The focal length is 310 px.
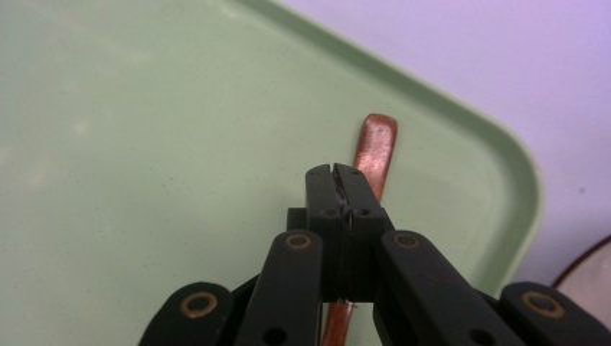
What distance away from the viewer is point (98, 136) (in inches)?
6.30

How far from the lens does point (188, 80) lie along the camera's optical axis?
165mm

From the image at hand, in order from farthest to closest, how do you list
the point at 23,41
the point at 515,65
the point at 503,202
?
the point at 23,41
the point at 515,65
the point at 503,202

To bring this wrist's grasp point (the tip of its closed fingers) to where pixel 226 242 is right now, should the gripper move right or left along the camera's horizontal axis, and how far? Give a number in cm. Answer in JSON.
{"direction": "left", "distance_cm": 4.4}

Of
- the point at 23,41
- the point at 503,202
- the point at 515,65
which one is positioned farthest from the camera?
the point at 23,41

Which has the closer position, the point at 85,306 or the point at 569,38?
the point at 85,306

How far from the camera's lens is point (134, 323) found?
5.33 inches

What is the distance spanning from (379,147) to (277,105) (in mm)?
55

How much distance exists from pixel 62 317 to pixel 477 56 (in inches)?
9.22

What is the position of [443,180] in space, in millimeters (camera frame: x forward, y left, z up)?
(142, -63, -4)

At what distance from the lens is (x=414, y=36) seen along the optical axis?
0.546 ft

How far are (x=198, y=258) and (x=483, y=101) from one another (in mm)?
156

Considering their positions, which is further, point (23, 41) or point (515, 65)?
point (23, 41)

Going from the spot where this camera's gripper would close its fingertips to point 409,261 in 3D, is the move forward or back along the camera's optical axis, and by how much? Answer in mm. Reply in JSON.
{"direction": "back", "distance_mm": 50}

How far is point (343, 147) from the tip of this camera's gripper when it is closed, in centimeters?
4.3

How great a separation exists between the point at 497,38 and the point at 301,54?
0.339 feet

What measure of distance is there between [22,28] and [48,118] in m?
0.065

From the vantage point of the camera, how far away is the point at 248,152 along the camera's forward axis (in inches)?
5.99

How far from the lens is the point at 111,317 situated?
137 millimetres

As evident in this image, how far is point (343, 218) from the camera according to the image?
7.6 cm

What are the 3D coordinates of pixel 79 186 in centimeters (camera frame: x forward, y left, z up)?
(15.4, 11.1, -0.7)

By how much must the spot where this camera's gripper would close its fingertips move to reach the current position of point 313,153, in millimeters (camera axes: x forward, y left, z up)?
(37, 5, 16)

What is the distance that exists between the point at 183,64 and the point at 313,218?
0.134 m

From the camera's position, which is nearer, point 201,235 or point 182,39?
point 201,235

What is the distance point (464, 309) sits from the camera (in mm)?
51

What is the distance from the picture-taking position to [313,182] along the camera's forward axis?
0.091 m

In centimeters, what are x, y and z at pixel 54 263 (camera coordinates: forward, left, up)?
(14.5, 11.7, -4.2)
